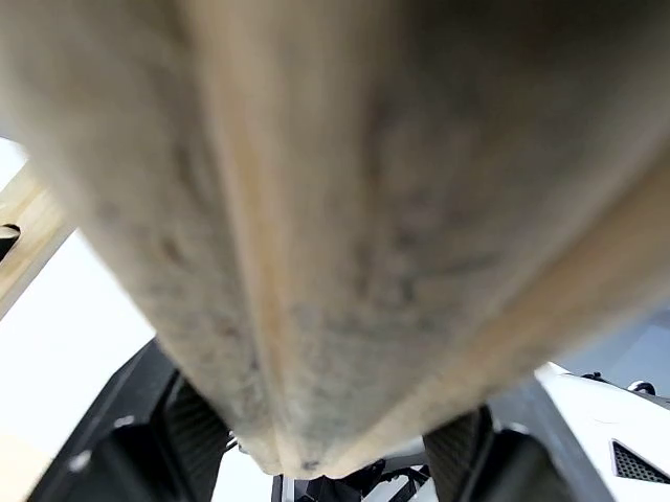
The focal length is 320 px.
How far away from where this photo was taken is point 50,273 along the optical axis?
0.40 m

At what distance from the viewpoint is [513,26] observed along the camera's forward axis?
35mm

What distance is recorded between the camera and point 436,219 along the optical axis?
3.7 cm

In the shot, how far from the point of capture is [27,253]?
396 mm

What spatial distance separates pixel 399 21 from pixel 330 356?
0.136 feet

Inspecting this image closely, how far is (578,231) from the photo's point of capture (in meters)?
0.04

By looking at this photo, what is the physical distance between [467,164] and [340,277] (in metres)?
0.02

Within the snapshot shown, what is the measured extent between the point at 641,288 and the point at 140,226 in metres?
0.06

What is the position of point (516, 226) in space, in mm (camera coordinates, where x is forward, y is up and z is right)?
(38, 5, 21)

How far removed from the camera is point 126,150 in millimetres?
34

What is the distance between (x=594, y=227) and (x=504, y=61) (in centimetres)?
2.3

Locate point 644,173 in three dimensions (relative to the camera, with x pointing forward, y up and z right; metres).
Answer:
(0.038, 0.012, 0.037)

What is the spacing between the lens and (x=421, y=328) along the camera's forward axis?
0.04 meters

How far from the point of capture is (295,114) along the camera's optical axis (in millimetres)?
35

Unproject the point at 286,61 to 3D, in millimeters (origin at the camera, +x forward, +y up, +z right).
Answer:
(34, 22, -5)

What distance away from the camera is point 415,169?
37 mm

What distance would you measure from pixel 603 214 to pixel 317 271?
0.119 feet
